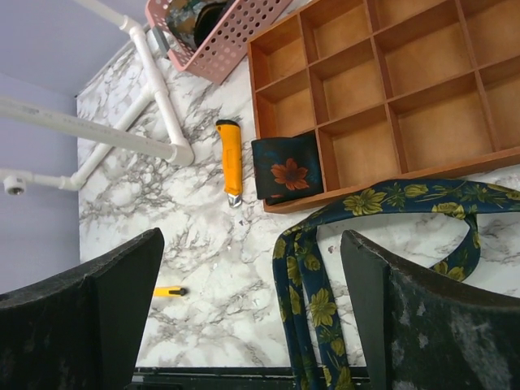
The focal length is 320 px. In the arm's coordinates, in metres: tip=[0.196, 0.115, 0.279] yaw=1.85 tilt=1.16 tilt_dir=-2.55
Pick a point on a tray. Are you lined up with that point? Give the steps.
Tray: at (354, 65)
Going straight down, the gripper lands at: (395, 248)
Error right in the picture ≈ -0.025 m
Error up in the picture ≈ 0.235 m
Picture right, in the arm's axes = (cos(yaw), sin(yaw)) = (cos(1.85), sin(1.85)) = (-0.276, 0.961)
Picture up, in the arm's axes = (-sin(yaw), cos(yaw)) = (-0.961, -0.276)
Move = error right * picture right + error up * picture up = -0.025 * (-0.276, 0.961) + 0.235 * (-0.961, -0.276) = (-0.219, -0.089) m
Goal = tip + move = (0.196, 0.115) + (-0.219, -0.089) = (-0.023, 0.026) m
Length of the move = sqrt((-0.219)^2 + (-0.089)^2) = 0.236 m
Lined up (within 0.02 m)? 0.236 >= 0.02, so no
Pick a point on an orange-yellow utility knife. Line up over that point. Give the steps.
Orange-yellow utility knife: at (228, 129)
Going straight down, the gripper lands at: (395, 248)
Error right in the picture ≈ -0.228 m
Error up in the picture ≈ 0.194 m
Picture right, in the arm's axes = (cos(yaw), sin(yaw)) = (cos(1.85), sin(1.85)) = (-0.276, 0.961)
Picture up, in the arm's axes = (-sin(yaw), cos(yaw)) = (-0.961, -0.276)
Move = error right * picture right + error up * picture up = -0.228 * (-0.276, 0.961) + 0.194 * (-0.961, -0.276) = (-0.124, -0.273) m
Goal = tip + move = (0.196, 0.115) + (-0.124, -0.273) = (0.072, -0.158) m
Length of the move = sqrt((-0.124)^2 + (-0.273)^2) = 0.300 m
Lined up before the move (within 0.02 m)? 0.300 >= 0.02, so no
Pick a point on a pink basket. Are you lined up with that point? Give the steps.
Pink basket: at (248, 16)
Going straight down, the gripper lands at: (395, 248)
Error right in the picture ≈ -0.162 m
Error up in the picture ≈ 0.346 m
Picture right, in the arm's axes = (cos(yaw), sin(yaw)) = (cos(1.85), sin(1.85)) = (-0.276, 0.961)
Picture up, in the arm's axes = (-sin(yaw), cos(yaw)) = (-0.961, -0.276)
Move = error right * picture right + error up * picture up = -0.162 * (-0.276, 0.961) + 0.346 * (-0.961, -0.276) = (-0.288, -0.251) m
Goal = tip + move = (0.196, 0.115) + (-0.288, -0.251) = (-0.092, -0.136) m
Length of the move = sqrt((-0.288)^2 + (-0.251)^2) = 0.382 m
Lined up (within 0.02 m)? 0.382 >= 0.02, so no
